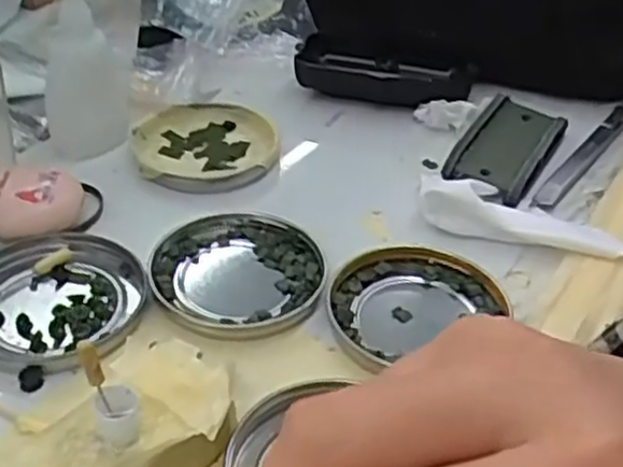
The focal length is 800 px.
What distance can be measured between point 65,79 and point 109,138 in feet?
0.128

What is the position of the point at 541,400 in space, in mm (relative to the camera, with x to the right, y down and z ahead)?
(42, 30, 144)

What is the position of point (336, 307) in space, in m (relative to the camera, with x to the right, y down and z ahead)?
(0.011, 0.033, 0.352)

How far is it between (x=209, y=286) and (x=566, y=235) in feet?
0.575

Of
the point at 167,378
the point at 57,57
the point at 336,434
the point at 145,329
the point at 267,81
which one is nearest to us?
the point at 336,434

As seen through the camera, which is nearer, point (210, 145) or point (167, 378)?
point (167, 378)

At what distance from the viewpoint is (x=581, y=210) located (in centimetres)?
42.7

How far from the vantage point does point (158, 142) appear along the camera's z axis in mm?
461

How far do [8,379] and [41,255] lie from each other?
7.5 cm

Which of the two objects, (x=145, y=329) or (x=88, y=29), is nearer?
(x=145, y=329)

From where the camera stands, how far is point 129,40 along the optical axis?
0.592 metres

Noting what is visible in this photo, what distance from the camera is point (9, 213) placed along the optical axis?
1.222 feet

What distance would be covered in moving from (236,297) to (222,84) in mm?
201

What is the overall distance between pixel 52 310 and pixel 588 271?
9.54 inches

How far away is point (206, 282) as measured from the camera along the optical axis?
37.0cm

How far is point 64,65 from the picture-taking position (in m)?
0.423

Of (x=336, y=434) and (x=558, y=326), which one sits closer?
(x=336, y=434)

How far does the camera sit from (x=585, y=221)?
41.7 cm

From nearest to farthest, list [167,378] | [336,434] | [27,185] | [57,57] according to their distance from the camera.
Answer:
1. [336,434]
2. [167,378]
3. [27,185]
4. [57,57]

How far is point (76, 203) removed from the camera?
38.7 centimetres

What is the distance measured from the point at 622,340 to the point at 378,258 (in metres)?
0.165

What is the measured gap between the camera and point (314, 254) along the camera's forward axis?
378 mm

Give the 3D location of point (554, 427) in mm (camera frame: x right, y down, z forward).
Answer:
(43, 34, 139)
